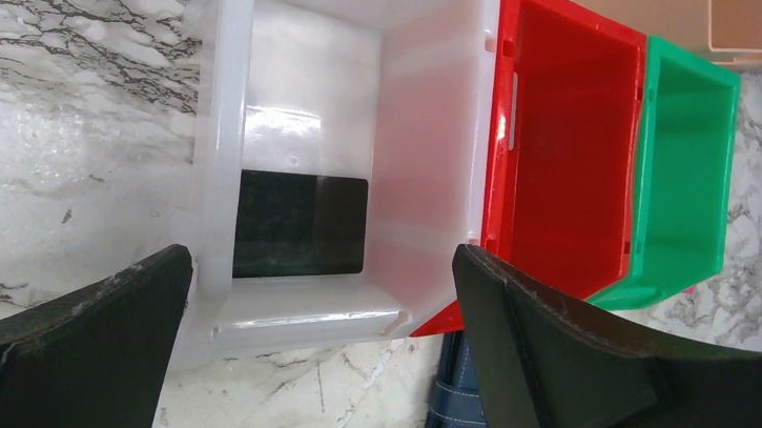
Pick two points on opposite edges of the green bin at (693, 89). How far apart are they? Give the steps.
Physical size ≈ 17.5 cm
Edge pixels: (650, 305), (707, 62)
Size in the image = √((707 - 650)² + (305 - 62)²) = 250 px
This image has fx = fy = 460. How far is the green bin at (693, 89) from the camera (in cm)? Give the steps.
Depth = focal length × physical size / size in the image = 460 × 17.5 / 250 = 32.2 cm
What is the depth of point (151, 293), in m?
0.117
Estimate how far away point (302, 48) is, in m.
0.237
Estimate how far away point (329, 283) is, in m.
0.238
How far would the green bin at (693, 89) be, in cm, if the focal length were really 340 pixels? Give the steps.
Depth = focal length × physical size / size in the image = 340 × 17.5 / 250 = 23.8 cm
